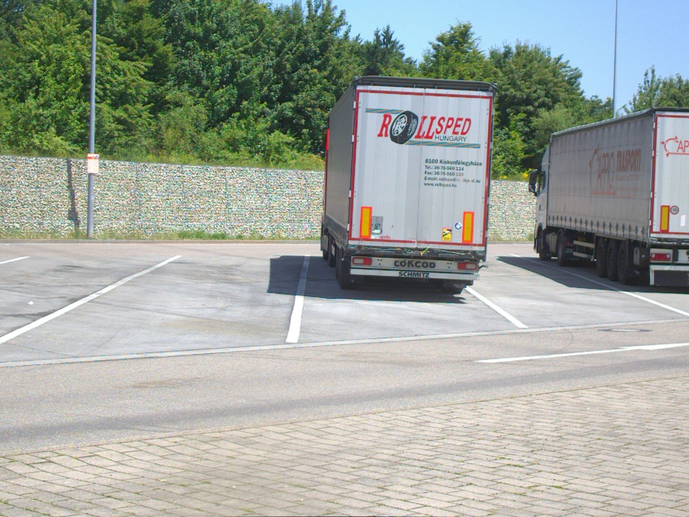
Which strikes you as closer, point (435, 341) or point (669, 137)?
point (435, 341)

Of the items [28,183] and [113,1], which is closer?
[28,183]

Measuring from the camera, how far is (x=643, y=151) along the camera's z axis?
112 feet

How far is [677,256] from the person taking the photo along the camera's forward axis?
32329mm

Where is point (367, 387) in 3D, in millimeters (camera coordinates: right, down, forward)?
(214, 1175, 13529)

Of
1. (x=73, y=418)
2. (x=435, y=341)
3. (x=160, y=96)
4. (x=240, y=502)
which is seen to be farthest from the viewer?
(x=160, y=96)

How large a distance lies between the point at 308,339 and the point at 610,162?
66.1 ft

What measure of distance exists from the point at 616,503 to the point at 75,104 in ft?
149

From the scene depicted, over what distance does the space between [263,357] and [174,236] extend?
108 feet

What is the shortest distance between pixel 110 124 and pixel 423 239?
2743 cm

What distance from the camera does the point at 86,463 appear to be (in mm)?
8275

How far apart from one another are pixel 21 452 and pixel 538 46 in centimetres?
6616

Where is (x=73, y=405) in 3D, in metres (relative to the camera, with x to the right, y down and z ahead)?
(-2.23, 1.20, 12.10)

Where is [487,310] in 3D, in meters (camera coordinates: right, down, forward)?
(2.49, 0.90, 25.72)

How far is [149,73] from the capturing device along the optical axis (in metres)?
53.5

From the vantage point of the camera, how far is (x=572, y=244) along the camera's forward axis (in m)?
43.5

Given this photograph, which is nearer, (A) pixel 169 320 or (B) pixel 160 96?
(A) pixel 169 320

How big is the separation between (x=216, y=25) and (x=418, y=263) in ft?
106

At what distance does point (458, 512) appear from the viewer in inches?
286

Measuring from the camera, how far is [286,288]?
28605 mm

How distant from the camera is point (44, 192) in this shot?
4714 centimetres

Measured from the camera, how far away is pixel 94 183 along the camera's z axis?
48673mm

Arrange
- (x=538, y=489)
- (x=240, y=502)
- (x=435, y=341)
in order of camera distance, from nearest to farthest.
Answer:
(x=240, y=502) < (x=538, y=489) < (x=435, y=341)
